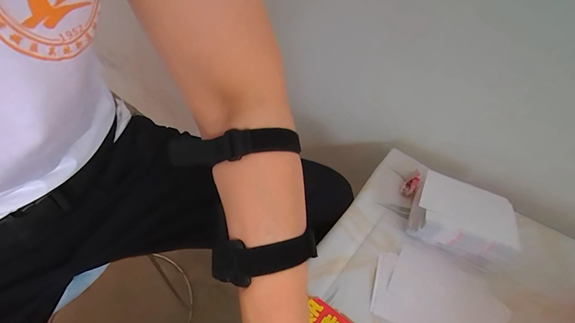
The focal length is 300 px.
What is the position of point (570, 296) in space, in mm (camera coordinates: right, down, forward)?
(338, 162, 361)

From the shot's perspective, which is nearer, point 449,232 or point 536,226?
point 449,232

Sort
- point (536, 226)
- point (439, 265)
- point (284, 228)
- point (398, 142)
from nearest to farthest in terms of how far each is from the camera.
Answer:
point (284, 228), point (439, 265), point (536, 226), point (398, 142)

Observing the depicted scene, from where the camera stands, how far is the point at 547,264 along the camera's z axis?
0.38 m

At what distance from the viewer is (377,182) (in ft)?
1.58

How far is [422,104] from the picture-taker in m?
0.39

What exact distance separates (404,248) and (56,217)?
40.1cm

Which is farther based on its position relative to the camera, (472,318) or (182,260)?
(182,260)

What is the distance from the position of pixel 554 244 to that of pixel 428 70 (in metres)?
0.32

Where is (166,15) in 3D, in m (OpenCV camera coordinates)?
(-0.072, -0.087, 0.180)

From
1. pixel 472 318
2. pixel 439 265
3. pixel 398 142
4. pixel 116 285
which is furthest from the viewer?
pixel 116 285

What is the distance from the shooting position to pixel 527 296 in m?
0.36

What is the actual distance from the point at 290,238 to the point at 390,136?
365 mm

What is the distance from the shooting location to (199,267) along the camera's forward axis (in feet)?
2.69

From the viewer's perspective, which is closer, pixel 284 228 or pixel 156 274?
pixel 284 228

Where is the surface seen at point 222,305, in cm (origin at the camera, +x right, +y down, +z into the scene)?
(-16.6, 37.1, 77.8)

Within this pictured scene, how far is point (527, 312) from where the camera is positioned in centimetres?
35.2

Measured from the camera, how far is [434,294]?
36.4 centimetres

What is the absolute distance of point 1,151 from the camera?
0.585 feet

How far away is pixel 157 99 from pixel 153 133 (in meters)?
0.67

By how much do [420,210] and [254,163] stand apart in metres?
0.27

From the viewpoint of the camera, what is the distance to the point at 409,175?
480 mm

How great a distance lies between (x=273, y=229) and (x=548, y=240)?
407 millimetres
